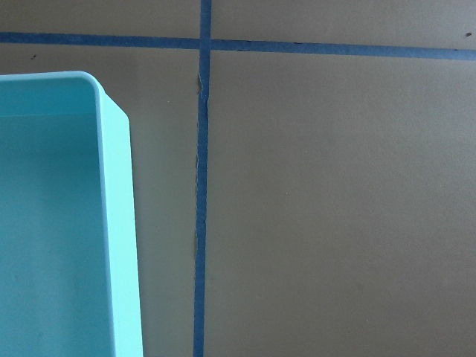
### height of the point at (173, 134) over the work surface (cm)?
Its height is 0.0 cm.

